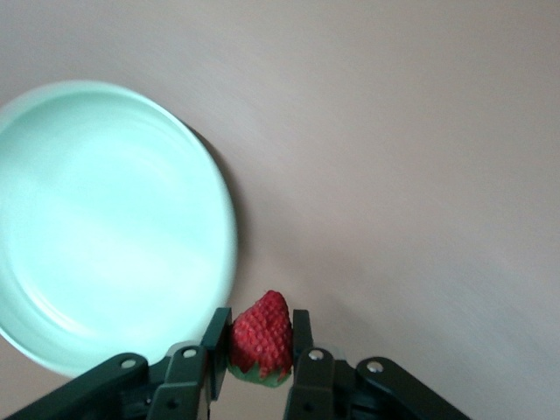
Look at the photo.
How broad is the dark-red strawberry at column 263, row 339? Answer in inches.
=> Approx. 1.0 in.
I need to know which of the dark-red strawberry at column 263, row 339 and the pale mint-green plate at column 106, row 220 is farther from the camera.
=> The pale mint-green plate.
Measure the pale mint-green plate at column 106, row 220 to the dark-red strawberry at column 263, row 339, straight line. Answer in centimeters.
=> Approx. 17.0 cm.
